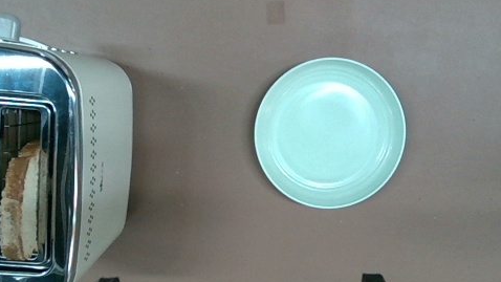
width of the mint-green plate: 7.9in
